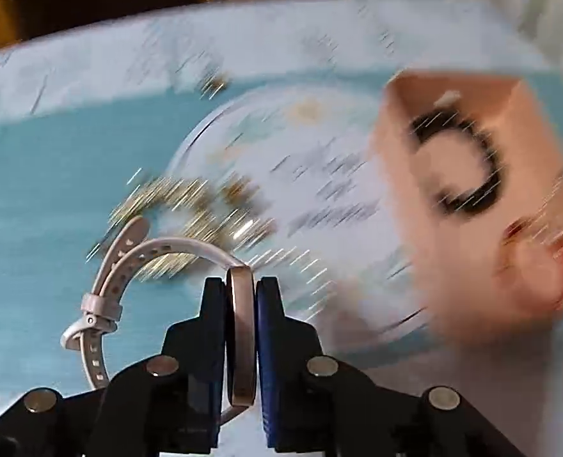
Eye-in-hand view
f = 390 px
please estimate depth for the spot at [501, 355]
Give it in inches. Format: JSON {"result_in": 7.7}
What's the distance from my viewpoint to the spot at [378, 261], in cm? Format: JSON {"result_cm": 22.5}
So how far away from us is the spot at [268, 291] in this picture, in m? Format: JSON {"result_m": 0.116}
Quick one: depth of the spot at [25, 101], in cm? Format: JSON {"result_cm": 28.5}
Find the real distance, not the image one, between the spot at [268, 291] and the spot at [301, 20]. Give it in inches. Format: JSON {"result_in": 12.9}
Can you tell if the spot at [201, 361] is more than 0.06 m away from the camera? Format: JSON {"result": true}
